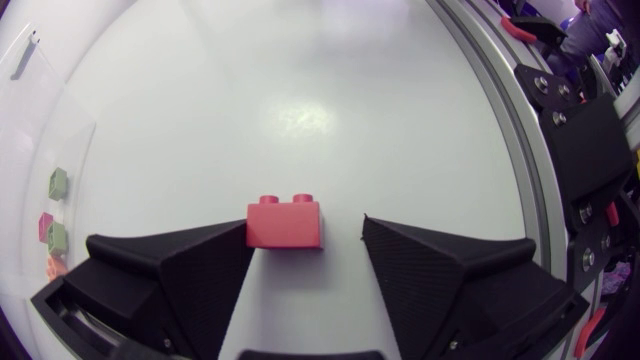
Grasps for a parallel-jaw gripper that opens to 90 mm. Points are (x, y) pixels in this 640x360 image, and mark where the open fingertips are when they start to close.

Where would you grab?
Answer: [[290, 272], [293, 185]]

